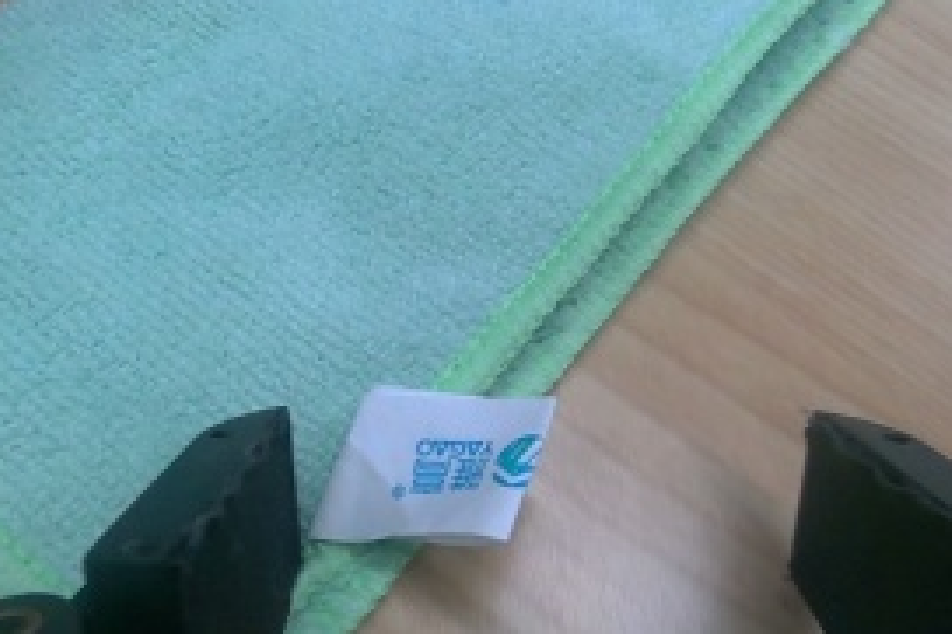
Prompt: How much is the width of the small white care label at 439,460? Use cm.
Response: 2.4 cm.

